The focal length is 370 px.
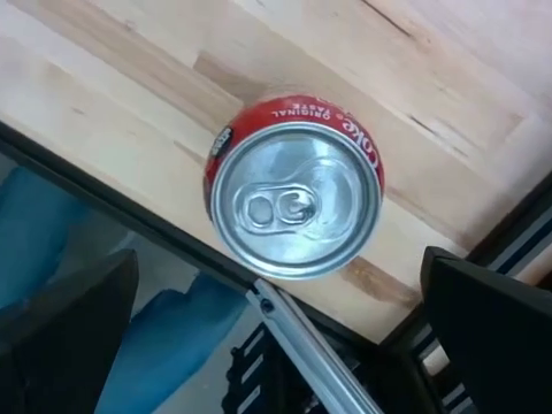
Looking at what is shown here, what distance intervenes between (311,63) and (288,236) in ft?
0.444

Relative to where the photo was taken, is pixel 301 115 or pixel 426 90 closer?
pixel 301 115

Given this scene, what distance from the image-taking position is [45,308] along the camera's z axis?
6.5cm

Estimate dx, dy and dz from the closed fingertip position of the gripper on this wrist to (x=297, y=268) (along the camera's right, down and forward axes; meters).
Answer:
(0.005, 0.004, 0.026)

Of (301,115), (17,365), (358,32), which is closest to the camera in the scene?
(17,365)

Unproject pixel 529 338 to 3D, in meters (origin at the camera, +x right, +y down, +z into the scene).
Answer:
(0.050, 0.026, 0.077)

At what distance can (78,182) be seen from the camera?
0.253 meters

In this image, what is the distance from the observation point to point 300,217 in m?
0.127

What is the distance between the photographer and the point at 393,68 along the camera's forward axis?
225mm

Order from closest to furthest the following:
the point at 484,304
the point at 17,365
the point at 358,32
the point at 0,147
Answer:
the point at 17,365 < the point at 484,304 < the point at 358,32 < the point at 0,147

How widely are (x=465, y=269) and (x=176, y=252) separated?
0.211 metres

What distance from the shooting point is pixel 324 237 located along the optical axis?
0.130m

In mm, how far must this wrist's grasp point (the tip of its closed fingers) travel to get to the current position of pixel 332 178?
35

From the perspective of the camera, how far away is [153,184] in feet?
0.837

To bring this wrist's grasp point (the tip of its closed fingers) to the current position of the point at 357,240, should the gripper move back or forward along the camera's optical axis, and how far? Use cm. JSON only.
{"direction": "forward", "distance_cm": 2.1}

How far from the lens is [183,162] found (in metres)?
0.248

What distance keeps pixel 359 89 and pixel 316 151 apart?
126 millimetres

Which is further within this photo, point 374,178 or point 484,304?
point 374,178

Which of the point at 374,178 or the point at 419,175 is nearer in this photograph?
the point at 374,178

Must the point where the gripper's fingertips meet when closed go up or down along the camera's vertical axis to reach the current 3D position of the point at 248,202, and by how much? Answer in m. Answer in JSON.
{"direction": "up", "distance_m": 0.020}

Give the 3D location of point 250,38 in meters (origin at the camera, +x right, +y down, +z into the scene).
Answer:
(-0.016, -0.100, 0.219)

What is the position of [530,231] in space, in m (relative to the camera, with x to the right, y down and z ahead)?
(0.160, 0.016, 0.246)

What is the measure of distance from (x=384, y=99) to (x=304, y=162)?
134 millimetres

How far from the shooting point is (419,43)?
0.720 feet

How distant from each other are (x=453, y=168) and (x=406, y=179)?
30 millimetres

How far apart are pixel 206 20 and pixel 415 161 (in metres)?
0.157

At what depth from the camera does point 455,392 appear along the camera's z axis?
267mm
